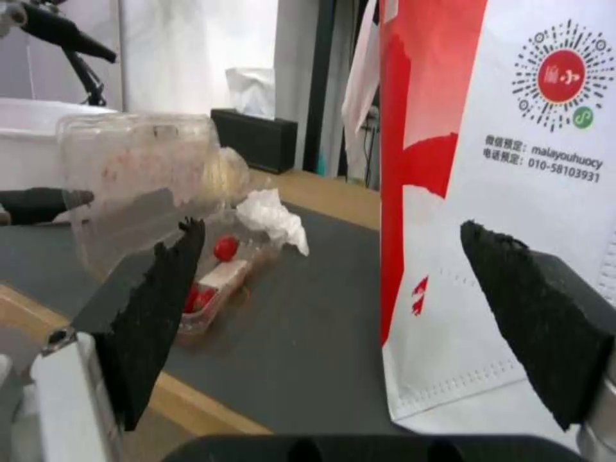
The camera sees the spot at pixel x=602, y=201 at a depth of 16.8 cm.
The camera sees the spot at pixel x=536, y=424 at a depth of 19.8 cm.
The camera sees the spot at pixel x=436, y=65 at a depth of 21.0 cm.
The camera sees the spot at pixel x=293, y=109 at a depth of 101.6 cm.
